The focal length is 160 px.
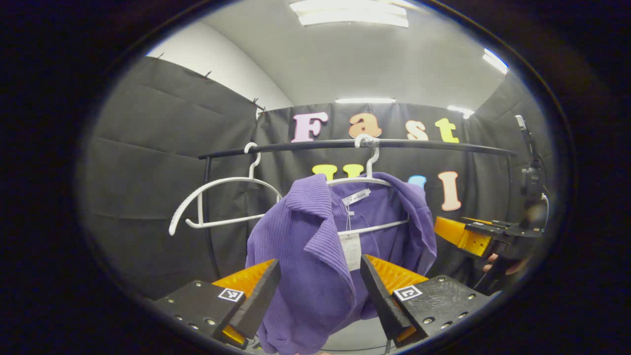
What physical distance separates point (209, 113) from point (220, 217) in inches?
32.90

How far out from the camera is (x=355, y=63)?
5.608ft

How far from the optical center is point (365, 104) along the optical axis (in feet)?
3.548

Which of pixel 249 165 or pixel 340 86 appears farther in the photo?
pixel 340 86

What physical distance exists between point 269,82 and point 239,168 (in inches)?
67.41

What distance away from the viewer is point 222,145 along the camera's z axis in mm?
969

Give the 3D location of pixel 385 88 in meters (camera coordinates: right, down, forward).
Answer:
(1.243, -1.811, 2.138)

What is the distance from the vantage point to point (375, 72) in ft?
5.962

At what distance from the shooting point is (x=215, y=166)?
905 mm

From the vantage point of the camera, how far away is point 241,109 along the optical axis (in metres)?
1.129

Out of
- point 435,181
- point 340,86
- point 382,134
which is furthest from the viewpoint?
point 340,86

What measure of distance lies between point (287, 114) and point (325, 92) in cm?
180.3

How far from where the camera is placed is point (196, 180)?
0.772 metres

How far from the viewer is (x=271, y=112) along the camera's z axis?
1280 mm

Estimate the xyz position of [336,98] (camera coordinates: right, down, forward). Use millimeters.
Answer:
(427, -1802, 2709)

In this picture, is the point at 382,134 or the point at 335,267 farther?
the point at 382,134

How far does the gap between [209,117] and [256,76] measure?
1.229 metres
